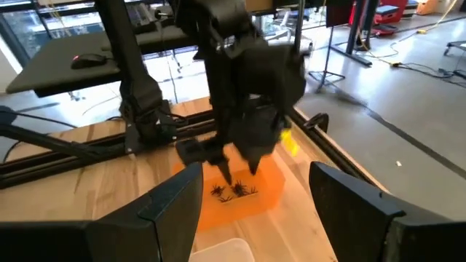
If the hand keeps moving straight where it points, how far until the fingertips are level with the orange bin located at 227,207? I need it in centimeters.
22.3 centimeters
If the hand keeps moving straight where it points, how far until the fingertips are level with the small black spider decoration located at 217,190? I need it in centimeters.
30.5 centimeters
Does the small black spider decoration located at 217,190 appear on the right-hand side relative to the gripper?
no
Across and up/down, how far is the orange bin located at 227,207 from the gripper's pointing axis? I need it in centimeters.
2.8 centimeters to the left / 19.8 centimeters down
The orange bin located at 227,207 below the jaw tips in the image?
yes
